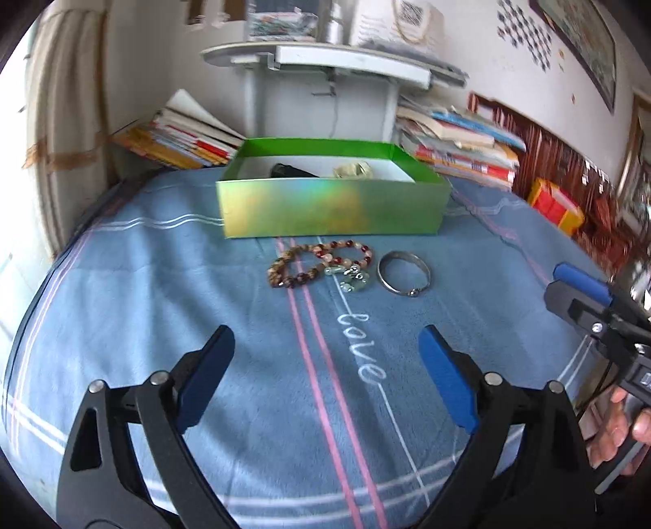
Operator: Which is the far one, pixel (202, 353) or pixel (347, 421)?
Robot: Pixel (347, 421).
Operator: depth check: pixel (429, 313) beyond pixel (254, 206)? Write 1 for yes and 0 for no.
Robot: 0
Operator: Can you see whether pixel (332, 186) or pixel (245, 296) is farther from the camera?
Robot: Pixel (332, 186).
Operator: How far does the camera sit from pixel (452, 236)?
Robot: 32.1 centimetres.
